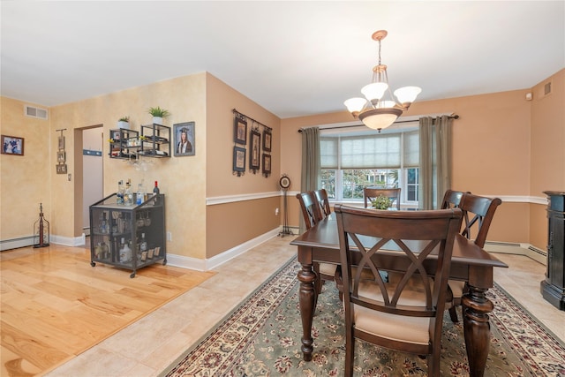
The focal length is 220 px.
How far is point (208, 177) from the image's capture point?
2900 millimetres

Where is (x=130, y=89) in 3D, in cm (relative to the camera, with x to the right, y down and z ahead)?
(-229, -149, 332)

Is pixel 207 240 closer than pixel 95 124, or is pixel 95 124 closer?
pixel 207 240

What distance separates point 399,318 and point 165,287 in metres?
2.33

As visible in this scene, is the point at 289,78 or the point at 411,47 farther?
the point at 289,78

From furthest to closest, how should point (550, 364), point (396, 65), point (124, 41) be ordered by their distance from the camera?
point (396, 65) > point (124, 41) > point (550, 364)

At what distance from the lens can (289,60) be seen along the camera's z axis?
2574 mm

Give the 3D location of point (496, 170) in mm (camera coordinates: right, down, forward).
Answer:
(3454, -285, 3555)

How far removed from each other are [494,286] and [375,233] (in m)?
2.55

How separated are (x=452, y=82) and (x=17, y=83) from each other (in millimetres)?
6242

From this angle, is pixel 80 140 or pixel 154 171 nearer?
pixel 154 171

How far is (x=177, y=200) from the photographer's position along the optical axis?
9.91ft

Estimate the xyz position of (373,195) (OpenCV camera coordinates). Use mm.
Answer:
(1297, 100, 3127)

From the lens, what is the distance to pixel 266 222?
437 cm

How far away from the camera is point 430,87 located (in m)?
3.33

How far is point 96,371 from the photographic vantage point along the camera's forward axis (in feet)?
4.41

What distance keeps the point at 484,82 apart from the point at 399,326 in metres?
3.82

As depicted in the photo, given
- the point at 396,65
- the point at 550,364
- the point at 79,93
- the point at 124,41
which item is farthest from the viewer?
the point at 79,93

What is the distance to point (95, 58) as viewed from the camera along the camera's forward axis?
2547mm

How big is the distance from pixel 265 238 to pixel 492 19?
4046 millimetres

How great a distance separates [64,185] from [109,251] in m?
2.30

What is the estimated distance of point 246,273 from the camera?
9.11 ft

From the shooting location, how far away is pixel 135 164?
11.0ft
